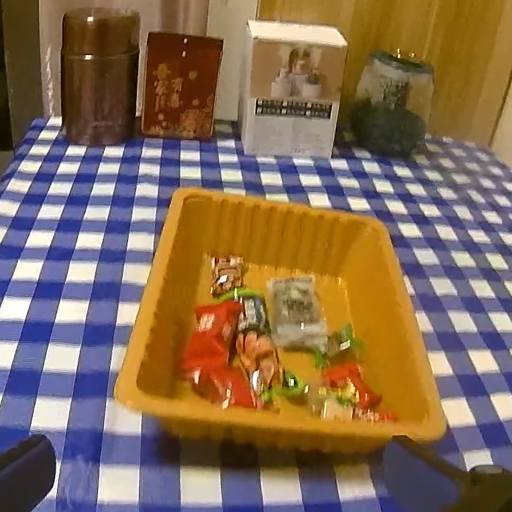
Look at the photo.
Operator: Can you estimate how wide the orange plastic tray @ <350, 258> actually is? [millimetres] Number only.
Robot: 215
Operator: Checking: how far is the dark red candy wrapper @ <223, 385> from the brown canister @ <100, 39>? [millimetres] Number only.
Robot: 515
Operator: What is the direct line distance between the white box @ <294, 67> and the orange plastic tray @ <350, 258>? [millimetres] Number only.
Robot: 306
